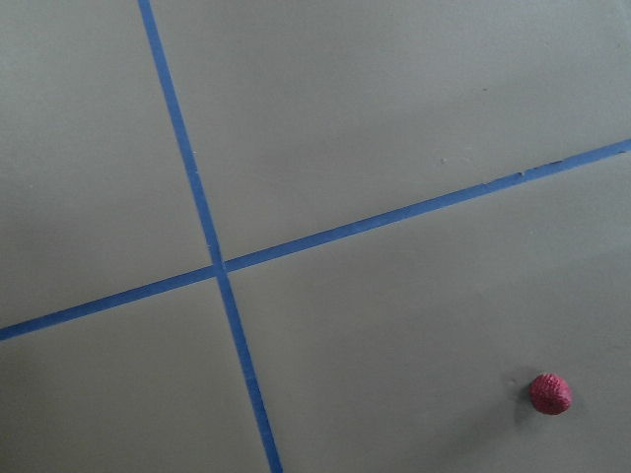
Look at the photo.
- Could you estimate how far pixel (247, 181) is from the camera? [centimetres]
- Its depth is about 38.9 centimetres.
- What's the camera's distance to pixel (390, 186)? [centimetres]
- 39.0 centimetres from the camera.
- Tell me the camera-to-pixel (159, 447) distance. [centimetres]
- The depth is 37.5 centimetres.
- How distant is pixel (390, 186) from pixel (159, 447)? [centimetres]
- About 28.9 centimetres apart.
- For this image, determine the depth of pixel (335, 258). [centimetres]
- Depth: 38.5 centimetres.
